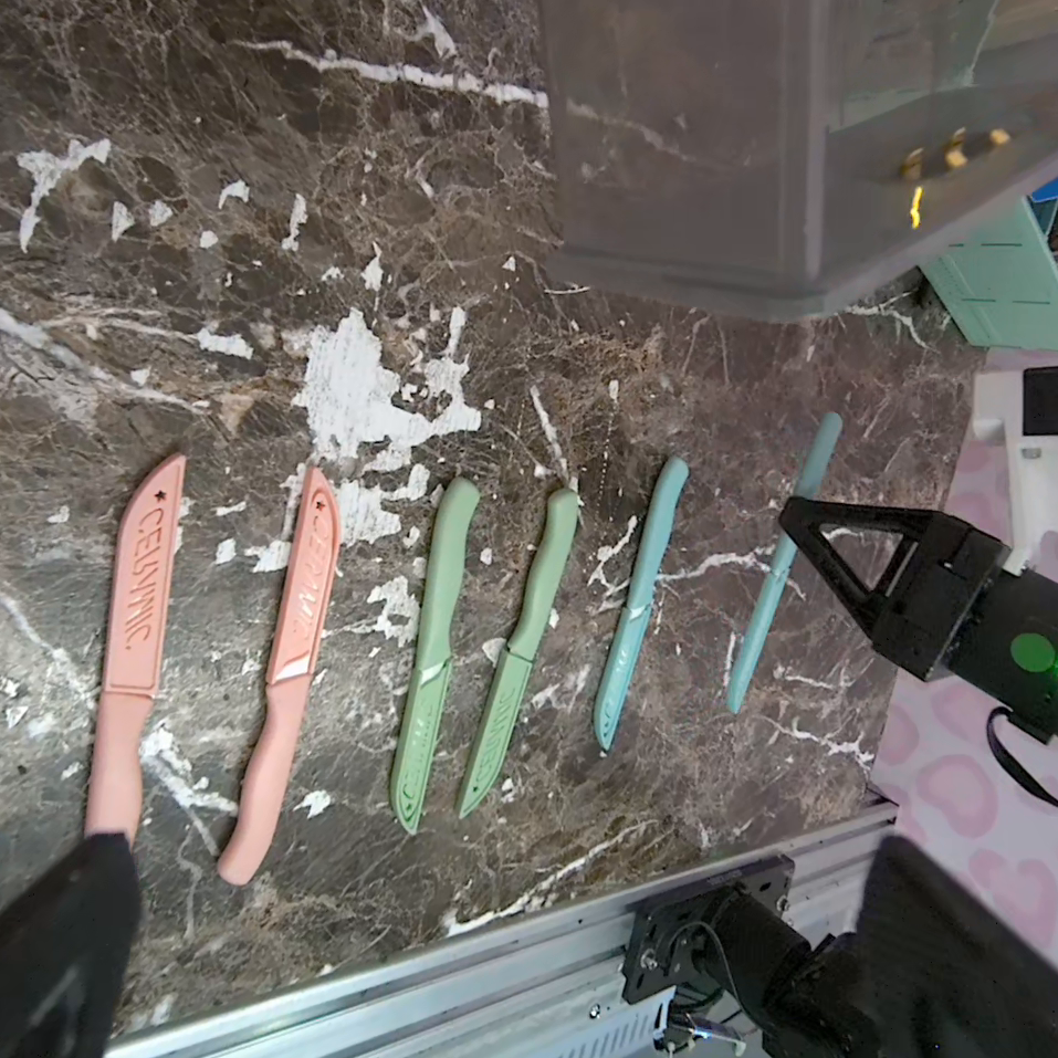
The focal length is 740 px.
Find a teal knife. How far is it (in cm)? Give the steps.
Pixel: (670, 482)
Opposite edges: (600, 744), (677, 458)
Apparent size = sqrt((677 - 600)^2 + (744 - 458)^2) = 296 px
Actual size: about 16.9 cm
Depth = focal length * actual size / apparent size = 740 * 16.9 / 296 = 42.2 cm
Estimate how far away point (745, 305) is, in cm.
12.3
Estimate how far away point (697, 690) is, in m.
0.509
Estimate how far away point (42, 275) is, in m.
0.240
